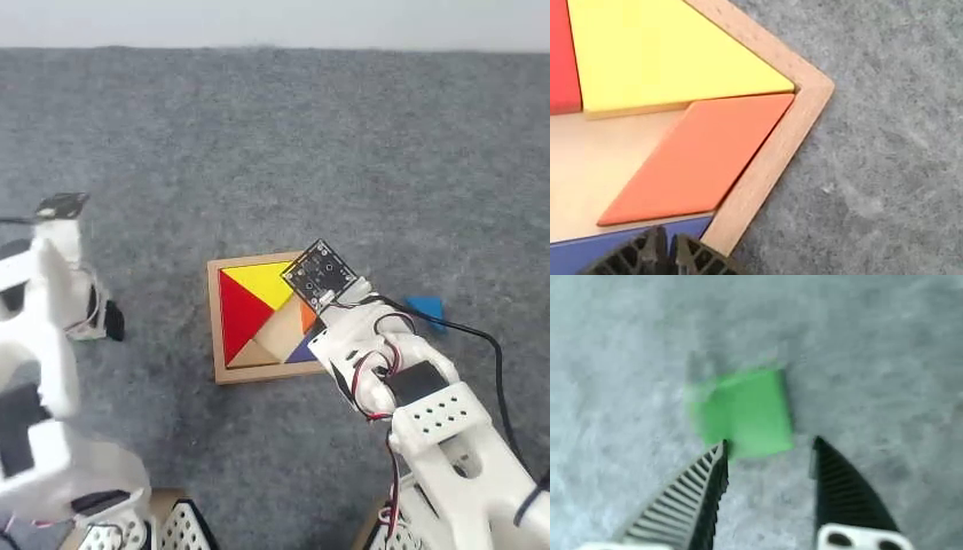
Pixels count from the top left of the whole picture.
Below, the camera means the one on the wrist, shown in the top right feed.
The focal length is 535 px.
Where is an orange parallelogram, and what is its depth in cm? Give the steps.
Pixel: (693, 159)
Endpoints: (665, 135), (731, 187)
Size in the image = √((731 - 665)² + (187 - 135)²) = 84 px
True size ≈ 2.6 cm
Distance from the camera = focal length × true size / size in the image = 535 × 2.6 / 84 = 16.6 cm
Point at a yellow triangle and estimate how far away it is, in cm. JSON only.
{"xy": [640, 31], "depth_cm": 17.0}
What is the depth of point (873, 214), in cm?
18.6
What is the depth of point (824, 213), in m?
0.18
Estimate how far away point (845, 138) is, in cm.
19.0
